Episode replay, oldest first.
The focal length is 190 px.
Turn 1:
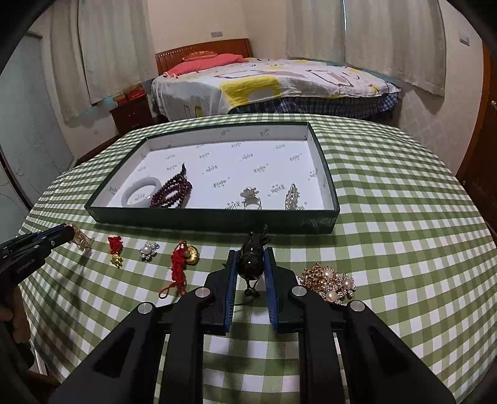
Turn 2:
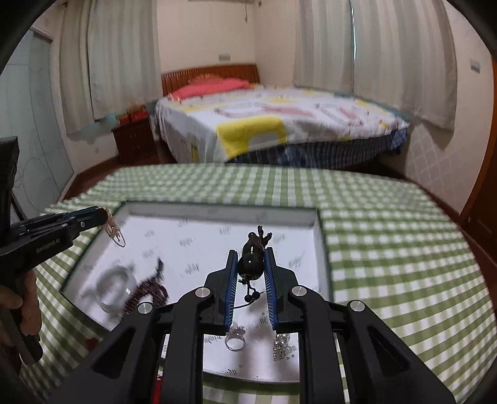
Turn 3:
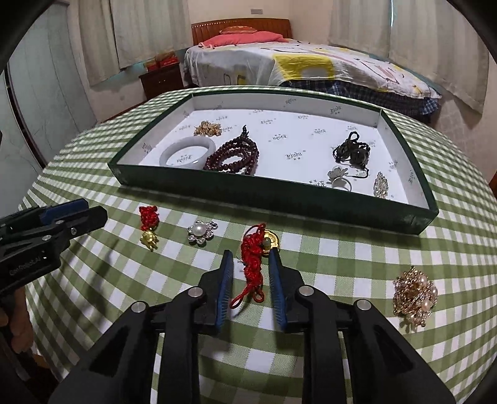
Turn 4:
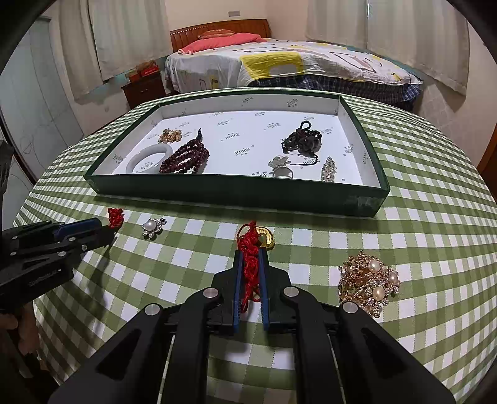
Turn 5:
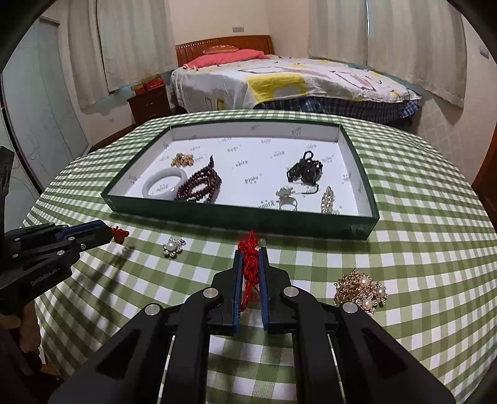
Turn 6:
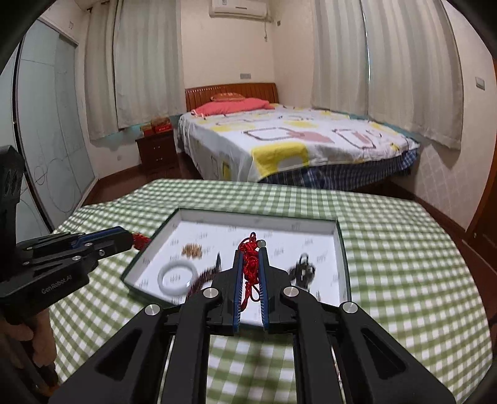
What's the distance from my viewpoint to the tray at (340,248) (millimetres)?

277 mm

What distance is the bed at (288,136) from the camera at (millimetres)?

734 mm

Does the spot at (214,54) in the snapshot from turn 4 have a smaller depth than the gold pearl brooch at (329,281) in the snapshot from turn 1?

No

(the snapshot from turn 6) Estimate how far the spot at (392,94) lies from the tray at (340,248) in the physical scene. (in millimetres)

1580 mm

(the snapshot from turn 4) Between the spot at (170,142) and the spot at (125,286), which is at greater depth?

The spot at (170,142)

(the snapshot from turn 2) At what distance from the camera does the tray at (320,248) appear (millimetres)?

211 mm

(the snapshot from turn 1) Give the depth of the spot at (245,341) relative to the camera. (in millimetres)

118 mm

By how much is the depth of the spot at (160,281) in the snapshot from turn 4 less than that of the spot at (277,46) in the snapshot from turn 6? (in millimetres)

1937 mm

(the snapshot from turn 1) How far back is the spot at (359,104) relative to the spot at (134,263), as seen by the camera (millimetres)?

654 mm

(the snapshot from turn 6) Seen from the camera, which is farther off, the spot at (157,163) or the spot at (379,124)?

The spot at (157,163)

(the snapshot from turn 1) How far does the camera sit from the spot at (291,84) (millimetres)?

581 mm

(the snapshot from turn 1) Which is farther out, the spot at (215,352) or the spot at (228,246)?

The spot at (228,246)

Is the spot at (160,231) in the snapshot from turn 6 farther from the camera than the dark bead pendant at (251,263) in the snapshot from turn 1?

Yes

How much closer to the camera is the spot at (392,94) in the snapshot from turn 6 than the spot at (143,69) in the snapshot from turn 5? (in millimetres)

505 mm

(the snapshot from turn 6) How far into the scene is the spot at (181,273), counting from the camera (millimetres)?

287 mm

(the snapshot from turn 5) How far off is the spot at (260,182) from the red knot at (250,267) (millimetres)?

142 mm

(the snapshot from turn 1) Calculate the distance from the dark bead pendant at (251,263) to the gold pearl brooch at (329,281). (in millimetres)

71 mm

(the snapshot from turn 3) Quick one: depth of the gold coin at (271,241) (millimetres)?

130 mm

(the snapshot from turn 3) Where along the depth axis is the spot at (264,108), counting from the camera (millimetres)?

280 mm

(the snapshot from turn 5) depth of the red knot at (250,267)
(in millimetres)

111 mm

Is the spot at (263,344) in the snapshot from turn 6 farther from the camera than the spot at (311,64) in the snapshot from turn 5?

No

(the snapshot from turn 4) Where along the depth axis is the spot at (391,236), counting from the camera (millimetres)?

125 mm

